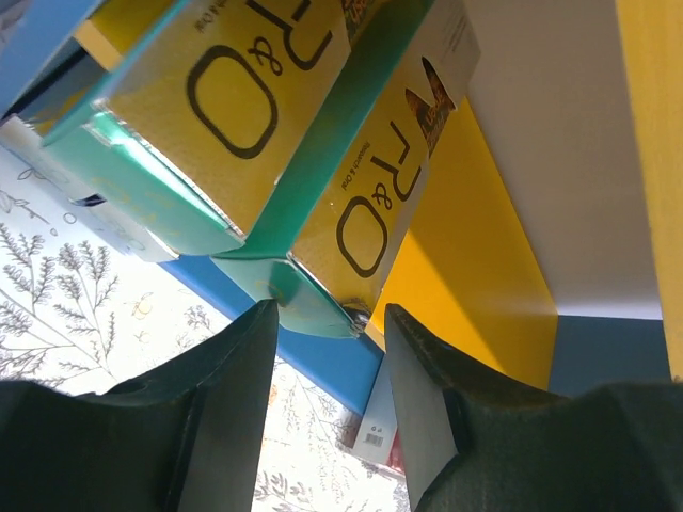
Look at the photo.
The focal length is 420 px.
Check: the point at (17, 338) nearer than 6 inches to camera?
No.
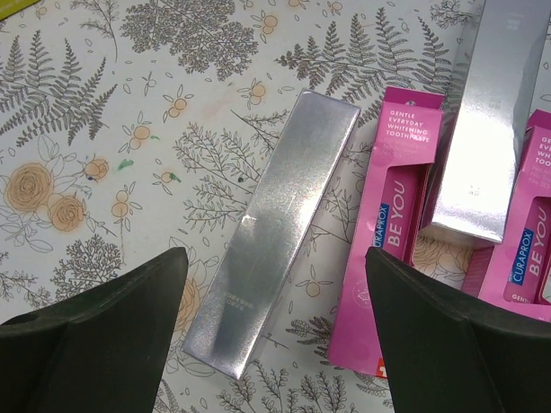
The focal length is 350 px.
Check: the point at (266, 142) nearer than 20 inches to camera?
Yes.
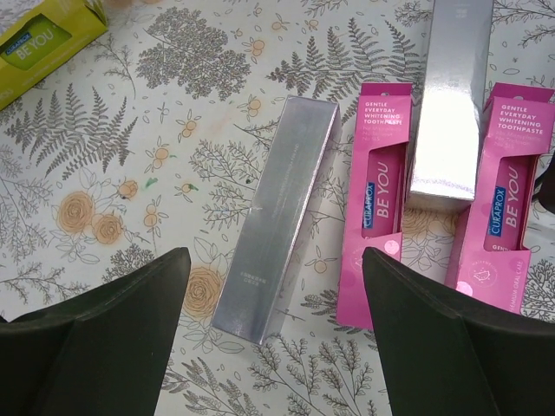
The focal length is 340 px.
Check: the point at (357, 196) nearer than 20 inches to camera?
Yes.
